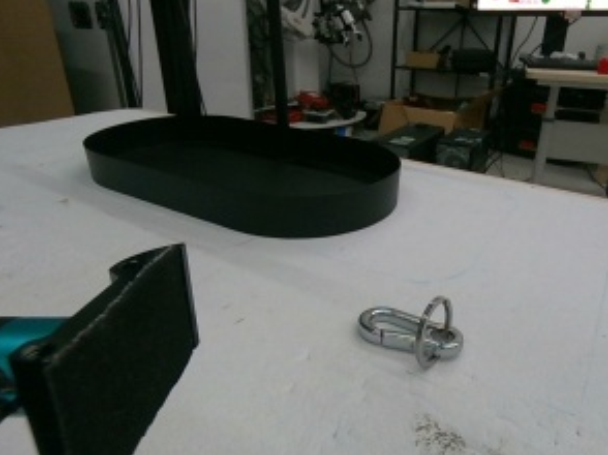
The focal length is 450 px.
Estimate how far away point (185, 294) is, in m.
0.089
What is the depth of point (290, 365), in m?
0.187
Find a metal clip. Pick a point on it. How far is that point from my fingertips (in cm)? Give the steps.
Where the fingertips would meet: at (393, 269), depth: about 11.2 cm
Metal clip: at (422, 338), depth: about 18.9 cm
Forward = object depth - fingertip depth = 18.9 - 11.2 = 7.7 cm
Right of the fingertips: about 1.9 cm
Down from the fingertips: about 3.3 cm
Straight-line distance = sqrt(forward^2 + right^2 + down^2) = sqrt(7.7^2 + 1.9^2 + 3.3^2) = 8.6 cm
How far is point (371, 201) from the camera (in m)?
0.304
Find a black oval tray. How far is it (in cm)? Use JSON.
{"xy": [274, 180], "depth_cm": 38.9}
